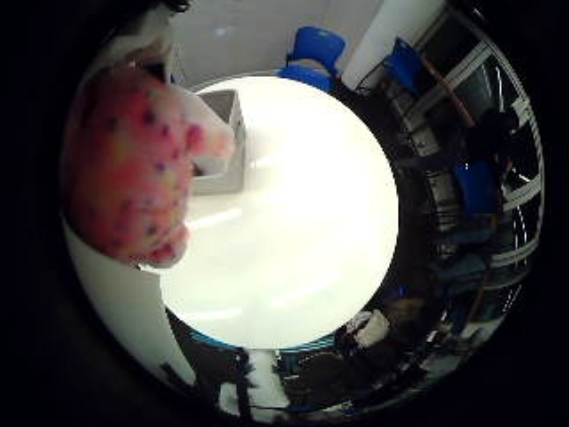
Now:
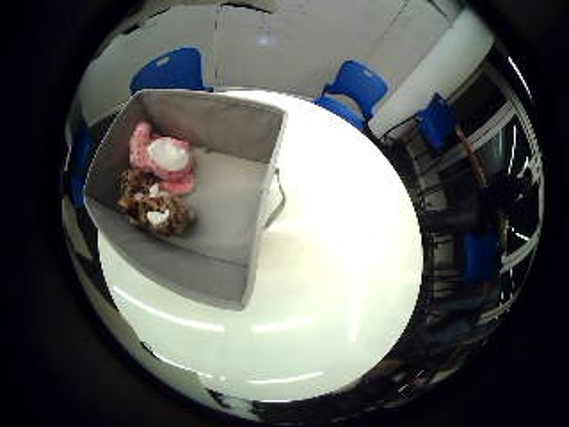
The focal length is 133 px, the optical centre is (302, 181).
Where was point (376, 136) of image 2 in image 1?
[349, 89]
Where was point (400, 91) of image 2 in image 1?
[364, 42]
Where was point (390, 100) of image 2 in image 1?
[356, 53]
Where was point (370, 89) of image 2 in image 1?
[329, 47]
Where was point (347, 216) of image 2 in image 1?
[305, 147]
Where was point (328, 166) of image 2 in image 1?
[285, 117]
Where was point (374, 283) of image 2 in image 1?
[341, 194]
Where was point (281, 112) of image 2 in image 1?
[234, 92]
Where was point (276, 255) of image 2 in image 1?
[257, 179]
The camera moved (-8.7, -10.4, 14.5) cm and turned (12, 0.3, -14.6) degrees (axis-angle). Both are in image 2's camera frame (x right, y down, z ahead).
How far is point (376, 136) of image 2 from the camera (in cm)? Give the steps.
Match in image 1: (349, 89)
Lens distortion: too large to triangulate
Estimated depth ≈ 177.1 cm
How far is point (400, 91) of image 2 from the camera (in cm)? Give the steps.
Match in image 1: (364, 42)
Lens distortion: too large to triangulate
Estimated depth ≈ 120.9 cm
